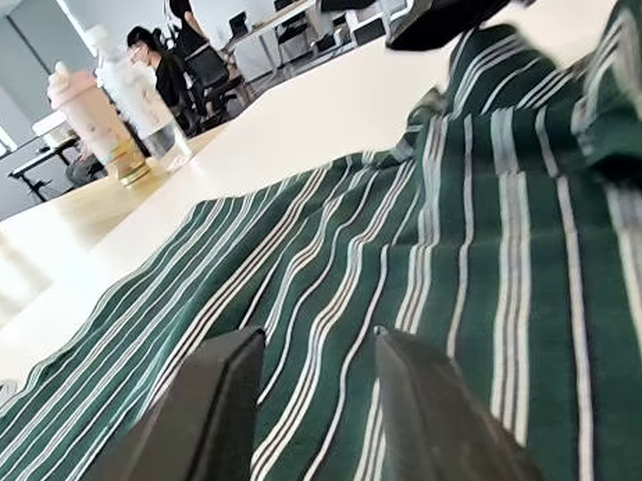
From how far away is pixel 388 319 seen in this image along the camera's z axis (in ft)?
0.566

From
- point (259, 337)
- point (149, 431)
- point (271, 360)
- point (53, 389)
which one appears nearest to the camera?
point (149, 431)

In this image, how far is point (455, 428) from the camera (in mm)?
58

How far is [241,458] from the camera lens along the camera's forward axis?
0.066m

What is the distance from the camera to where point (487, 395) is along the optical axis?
0.414 feet

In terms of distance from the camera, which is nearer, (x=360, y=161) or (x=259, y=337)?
(x=259, y=337)

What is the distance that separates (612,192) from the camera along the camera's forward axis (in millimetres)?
178

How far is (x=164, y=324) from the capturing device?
26.6 cm

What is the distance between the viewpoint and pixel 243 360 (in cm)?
7.5

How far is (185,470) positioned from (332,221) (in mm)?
228

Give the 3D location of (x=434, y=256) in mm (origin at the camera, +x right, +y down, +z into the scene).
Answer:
(51, 8, 193)

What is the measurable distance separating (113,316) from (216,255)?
3.62 inches

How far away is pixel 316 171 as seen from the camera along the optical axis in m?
0.359

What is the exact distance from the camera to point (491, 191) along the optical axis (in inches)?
8.47

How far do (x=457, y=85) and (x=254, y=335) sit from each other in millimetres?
250

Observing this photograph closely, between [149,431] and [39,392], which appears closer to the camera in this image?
[149,431]

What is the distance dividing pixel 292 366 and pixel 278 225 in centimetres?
14.8

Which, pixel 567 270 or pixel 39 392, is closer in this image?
pixel 567 270

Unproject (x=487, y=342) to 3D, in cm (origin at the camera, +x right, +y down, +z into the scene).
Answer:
(5.7, 3.5, 14.2)

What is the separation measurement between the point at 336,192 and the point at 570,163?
146 millimetres

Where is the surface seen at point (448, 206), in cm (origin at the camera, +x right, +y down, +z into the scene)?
(6.4, -1.7, 21.9)

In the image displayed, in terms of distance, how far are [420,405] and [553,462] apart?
0.225ft

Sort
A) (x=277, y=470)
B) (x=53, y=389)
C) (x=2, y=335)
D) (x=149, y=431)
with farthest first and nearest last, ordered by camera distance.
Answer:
(x=2, y=335) > (x=53, y=389) > (x=277, y=470) > (x=149, y=431)
